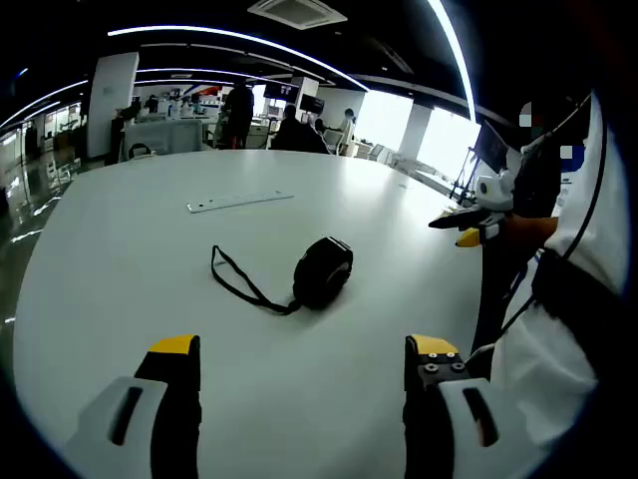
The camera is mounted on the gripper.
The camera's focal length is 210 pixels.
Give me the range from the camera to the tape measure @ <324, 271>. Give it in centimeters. 25.9 cm.
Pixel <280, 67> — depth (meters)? 4.955 m.
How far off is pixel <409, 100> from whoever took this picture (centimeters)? 439.7 cm.
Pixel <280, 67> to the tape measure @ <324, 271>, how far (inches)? 292.5 in.
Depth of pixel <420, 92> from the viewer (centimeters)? 402.7 cm.
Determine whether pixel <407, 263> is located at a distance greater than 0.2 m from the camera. Yes.
